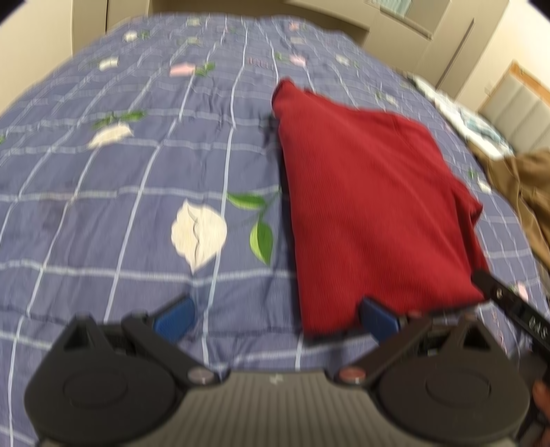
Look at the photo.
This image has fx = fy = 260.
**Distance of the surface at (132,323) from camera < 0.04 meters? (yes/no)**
no

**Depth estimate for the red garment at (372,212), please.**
0.170 meters

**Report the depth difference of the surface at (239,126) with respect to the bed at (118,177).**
0.091 meters

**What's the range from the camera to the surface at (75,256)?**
0.139 meters

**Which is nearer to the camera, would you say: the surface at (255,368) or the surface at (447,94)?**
the surface at (255,368)

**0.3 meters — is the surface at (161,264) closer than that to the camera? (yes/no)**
yes

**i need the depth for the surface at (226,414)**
0.044 meters

